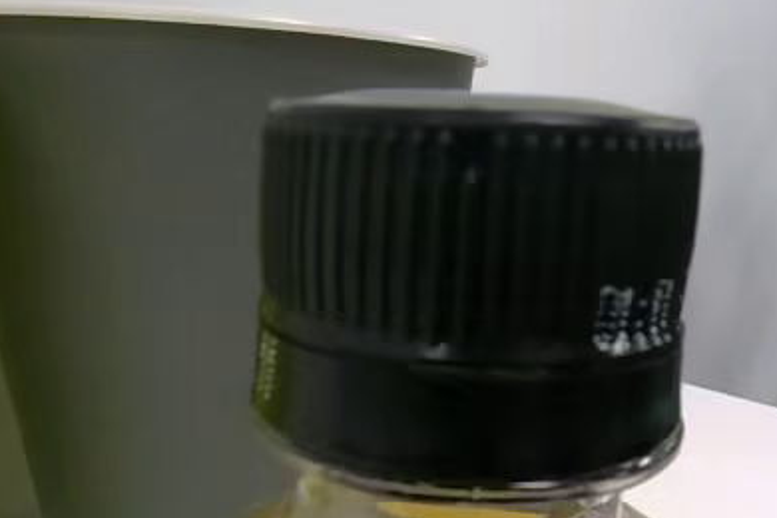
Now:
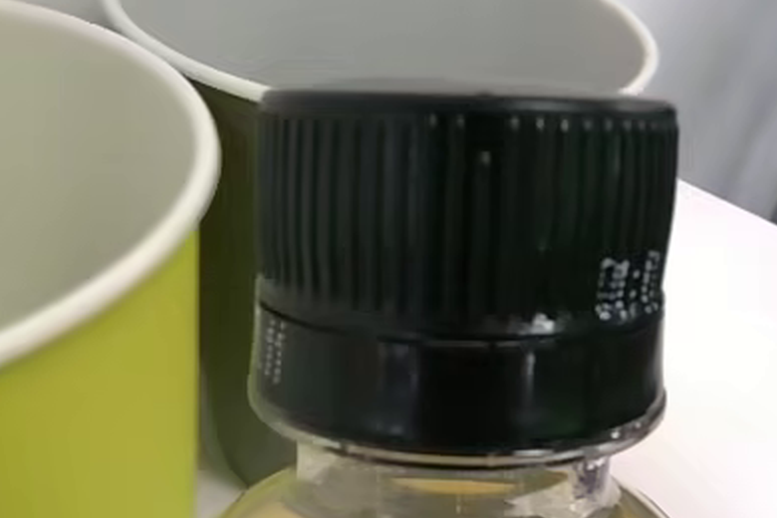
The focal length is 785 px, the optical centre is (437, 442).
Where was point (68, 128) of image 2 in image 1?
out of view
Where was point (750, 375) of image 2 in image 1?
[730, 515]
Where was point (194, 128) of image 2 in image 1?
out of view
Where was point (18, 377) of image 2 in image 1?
out of view
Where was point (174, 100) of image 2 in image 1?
out of view
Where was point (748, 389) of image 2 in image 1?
out of view
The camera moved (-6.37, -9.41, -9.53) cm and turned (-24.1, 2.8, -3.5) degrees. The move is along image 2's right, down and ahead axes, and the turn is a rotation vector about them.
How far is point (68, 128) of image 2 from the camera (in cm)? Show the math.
In image 1: out of view, so can't triangulate
Estimated depth: about 26.1 cm
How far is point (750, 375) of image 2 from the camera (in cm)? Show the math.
In image 1: (730, 515)
Lens distortion: small
Without the rotation = (730, 515) rotated by (24.1, -2.8, 3.5) degrees = (704, 195)
Shift in y = 195 - 375 = -180 px
Pixels from centre = 195 - 442 = -247 px
Depth = (focal length * move down - pixels from centre * move ahead) / shift = (785 * (-9.41) - (-247) * (-9.53)) / (-180) = (-7386.85 - 2353.91) / (-180) = -9740.76 / (-180) = 54.1 cm
